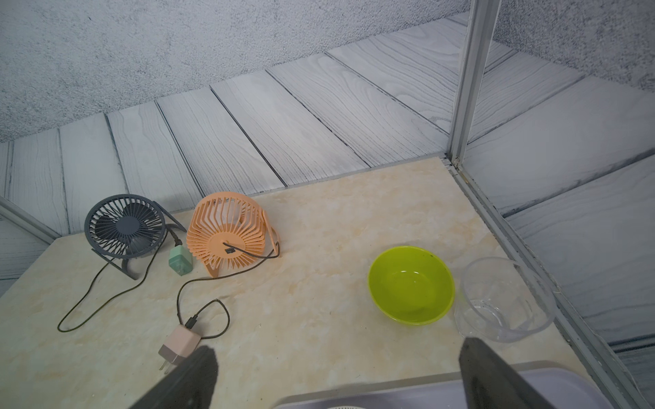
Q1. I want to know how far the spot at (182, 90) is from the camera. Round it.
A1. 18 inches

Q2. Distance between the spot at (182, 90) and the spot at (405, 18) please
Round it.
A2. 17 inches

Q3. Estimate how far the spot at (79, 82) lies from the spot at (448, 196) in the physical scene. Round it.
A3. 29 inches

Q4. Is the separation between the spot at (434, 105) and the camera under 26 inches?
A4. Yes

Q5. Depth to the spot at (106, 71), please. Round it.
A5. 17 inches

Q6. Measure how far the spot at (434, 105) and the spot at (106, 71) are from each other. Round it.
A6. 26 inches

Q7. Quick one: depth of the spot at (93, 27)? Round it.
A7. 15 inches

